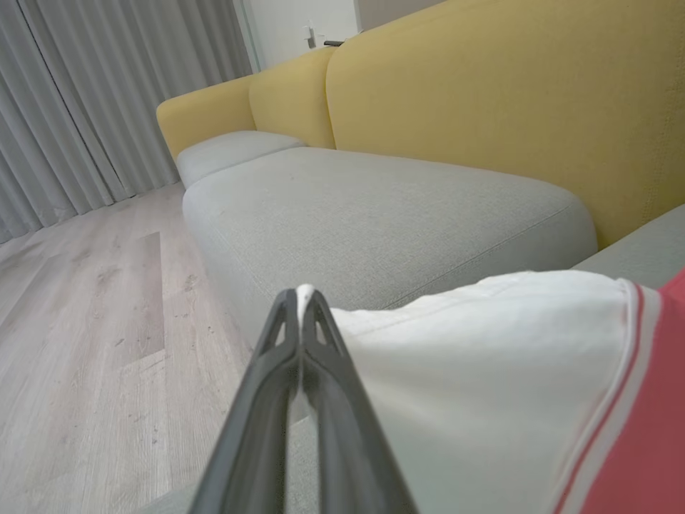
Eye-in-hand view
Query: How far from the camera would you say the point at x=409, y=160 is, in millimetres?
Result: roughly 889 millimetres
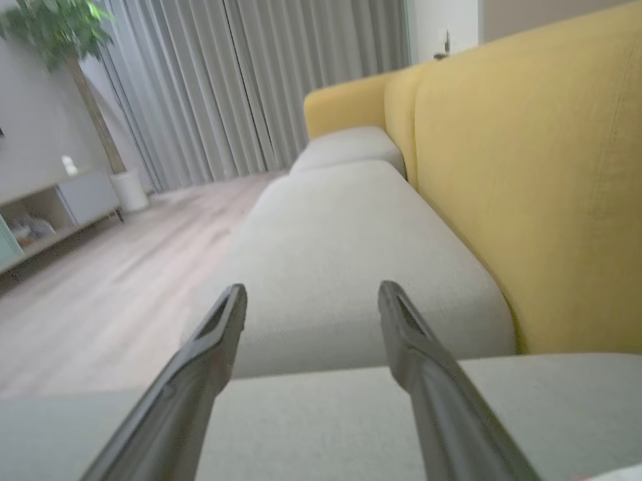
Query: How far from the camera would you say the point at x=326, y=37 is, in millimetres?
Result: roughly 3150 millimetres
